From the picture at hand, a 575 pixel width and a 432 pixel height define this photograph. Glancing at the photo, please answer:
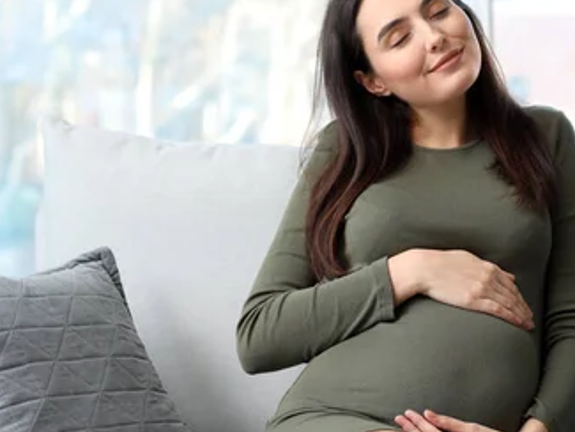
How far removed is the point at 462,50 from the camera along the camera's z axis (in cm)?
227

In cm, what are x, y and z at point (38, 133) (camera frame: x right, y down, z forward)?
(-56, -19, 351)

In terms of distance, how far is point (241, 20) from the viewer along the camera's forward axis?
3.36 m

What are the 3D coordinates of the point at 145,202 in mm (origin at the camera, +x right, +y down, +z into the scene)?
(-227, -21, 2483)

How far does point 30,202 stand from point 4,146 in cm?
14

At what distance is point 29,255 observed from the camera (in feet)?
11.6

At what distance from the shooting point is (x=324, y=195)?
7.48ft

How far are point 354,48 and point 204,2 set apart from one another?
107 cm

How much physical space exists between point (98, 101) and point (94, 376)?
1.36m

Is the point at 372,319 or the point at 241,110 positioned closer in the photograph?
the point at 372,319

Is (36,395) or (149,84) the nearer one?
(36,395)

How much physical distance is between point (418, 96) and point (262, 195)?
1.02 feet

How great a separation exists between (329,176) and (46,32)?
138 centimetres

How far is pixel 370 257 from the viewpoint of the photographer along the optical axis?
225 centimetres

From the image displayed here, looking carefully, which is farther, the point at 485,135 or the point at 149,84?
the point at 149,84

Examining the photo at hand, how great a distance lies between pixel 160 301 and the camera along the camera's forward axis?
244 cm

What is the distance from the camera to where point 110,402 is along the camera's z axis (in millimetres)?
2189

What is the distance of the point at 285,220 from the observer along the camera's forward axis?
90.7 inches

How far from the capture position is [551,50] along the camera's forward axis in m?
3.17

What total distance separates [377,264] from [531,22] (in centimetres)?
116

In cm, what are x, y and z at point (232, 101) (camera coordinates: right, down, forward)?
(-12, -25, 337)
